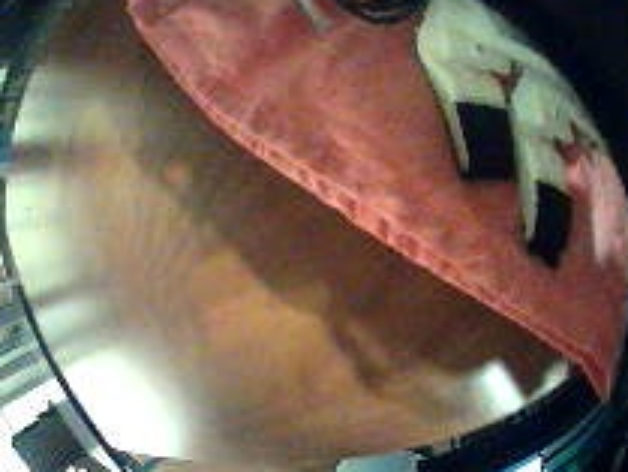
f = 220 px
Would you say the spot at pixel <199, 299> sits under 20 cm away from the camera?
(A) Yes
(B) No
A
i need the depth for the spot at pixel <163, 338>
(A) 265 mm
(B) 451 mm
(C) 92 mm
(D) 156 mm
C
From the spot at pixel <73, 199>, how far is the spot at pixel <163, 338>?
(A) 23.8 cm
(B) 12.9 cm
B
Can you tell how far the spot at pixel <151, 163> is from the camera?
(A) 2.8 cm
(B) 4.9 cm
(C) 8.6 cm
C
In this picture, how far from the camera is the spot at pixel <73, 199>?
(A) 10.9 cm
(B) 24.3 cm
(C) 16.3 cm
A
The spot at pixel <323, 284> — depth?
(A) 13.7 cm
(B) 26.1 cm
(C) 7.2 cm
C
